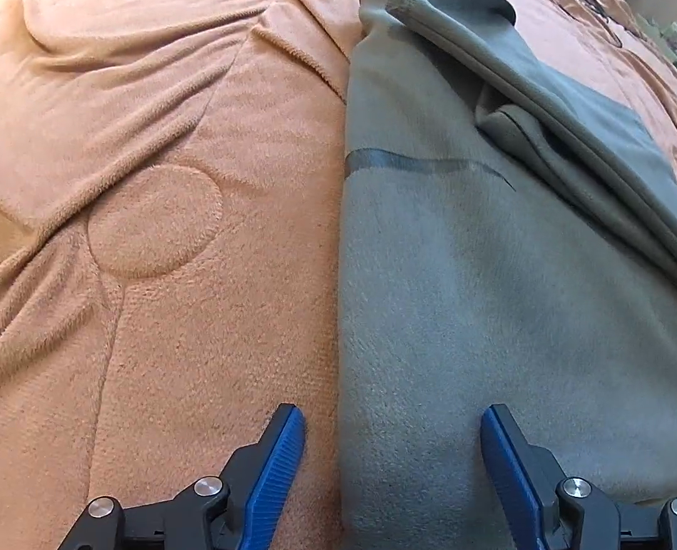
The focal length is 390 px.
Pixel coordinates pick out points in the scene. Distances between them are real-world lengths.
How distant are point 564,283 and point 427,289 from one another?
6.2cm

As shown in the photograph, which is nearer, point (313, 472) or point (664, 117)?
point (313, 472)

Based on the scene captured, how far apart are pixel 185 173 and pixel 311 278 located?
0.230ft

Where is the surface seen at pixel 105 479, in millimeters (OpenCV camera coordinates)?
(-77, 61, 92)

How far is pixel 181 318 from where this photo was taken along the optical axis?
4.78 inches

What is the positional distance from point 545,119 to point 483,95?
0.105 ft

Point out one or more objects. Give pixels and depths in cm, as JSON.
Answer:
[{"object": "grey garment", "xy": [480, 284], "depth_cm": 12.8}, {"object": "orange bedspread", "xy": [105, 159], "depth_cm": 14.0}]

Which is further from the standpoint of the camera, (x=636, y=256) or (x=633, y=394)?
(x=636, y=256)

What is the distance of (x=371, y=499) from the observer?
0.093 metres

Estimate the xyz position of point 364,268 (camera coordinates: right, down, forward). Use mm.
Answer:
(8, -2, 124)

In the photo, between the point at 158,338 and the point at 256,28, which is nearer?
the point at 158,338

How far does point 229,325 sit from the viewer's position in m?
0.124

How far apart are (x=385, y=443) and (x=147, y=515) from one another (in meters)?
0.067

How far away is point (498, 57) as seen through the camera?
0.482 feet

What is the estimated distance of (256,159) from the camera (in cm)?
15.5

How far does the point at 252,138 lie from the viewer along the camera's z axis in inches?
6.31

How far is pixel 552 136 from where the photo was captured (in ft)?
0.497

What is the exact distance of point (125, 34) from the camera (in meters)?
0.173
